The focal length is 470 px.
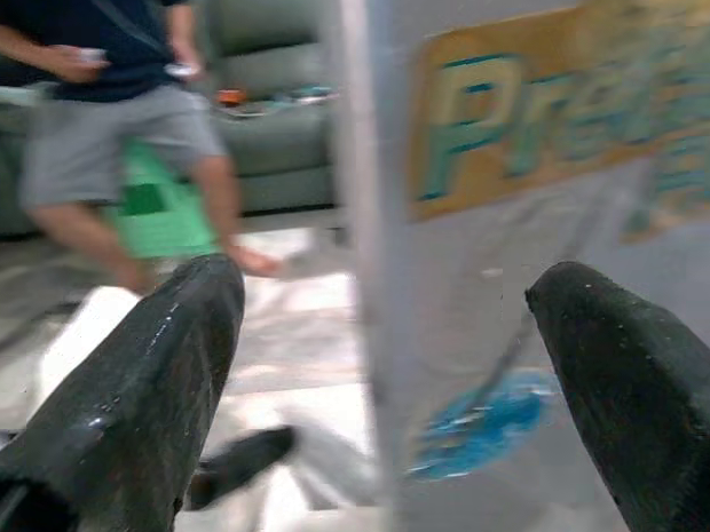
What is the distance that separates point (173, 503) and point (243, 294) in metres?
0.042

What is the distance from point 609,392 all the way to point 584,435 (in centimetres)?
1.3

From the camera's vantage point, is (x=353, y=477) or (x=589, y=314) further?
(x=353, y=477)

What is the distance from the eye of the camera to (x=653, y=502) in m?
0.067

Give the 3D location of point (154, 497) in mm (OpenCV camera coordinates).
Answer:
(-28, 33, 66)

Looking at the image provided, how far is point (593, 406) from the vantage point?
8.0 centimetres

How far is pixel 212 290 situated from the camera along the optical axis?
8.5 centimetres

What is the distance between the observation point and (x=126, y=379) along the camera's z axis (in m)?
0.061

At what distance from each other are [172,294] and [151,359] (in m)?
0.017

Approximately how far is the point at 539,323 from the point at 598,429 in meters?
0.025

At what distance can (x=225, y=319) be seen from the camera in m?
0.087

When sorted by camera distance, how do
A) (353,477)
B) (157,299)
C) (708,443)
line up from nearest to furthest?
(708,443) → (157,299) → (353,477)

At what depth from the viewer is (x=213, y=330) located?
82 millimetres

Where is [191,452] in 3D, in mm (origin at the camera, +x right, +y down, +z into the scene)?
(-27, 30, 76)

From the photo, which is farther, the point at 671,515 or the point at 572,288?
the point at 572,288

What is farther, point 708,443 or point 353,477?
point 353,477

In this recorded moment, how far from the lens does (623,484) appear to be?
73 millimetres

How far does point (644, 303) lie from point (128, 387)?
0.080 m

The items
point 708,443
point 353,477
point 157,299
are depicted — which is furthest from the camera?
point 353,477

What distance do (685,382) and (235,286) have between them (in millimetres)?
77

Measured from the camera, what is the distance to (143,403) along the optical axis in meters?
0.060

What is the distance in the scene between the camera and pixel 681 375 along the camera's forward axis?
62 mm

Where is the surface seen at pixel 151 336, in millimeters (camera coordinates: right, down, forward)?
(-29, 10, 67)
